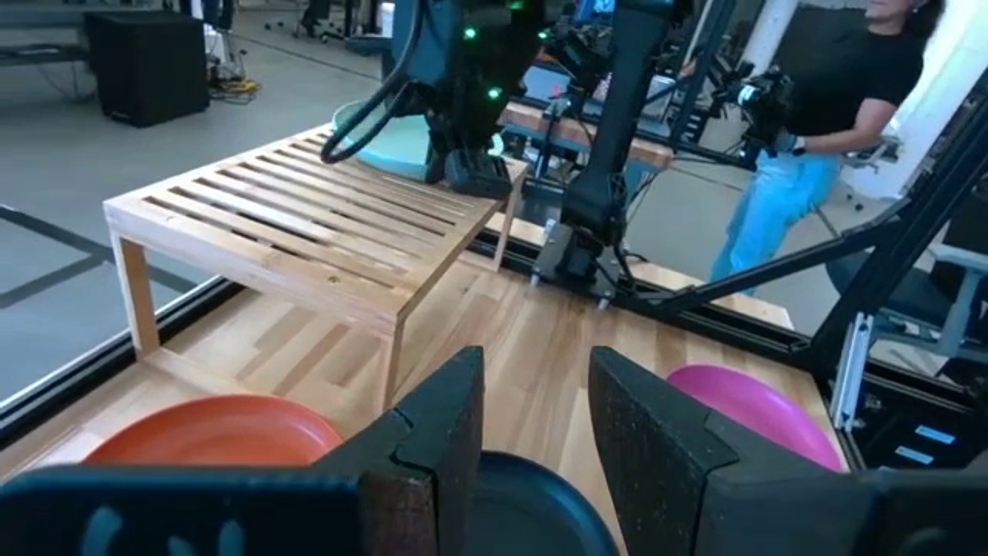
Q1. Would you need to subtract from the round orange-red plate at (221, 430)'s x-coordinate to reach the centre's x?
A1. no

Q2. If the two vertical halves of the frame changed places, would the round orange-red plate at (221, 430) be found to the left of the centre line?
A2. no

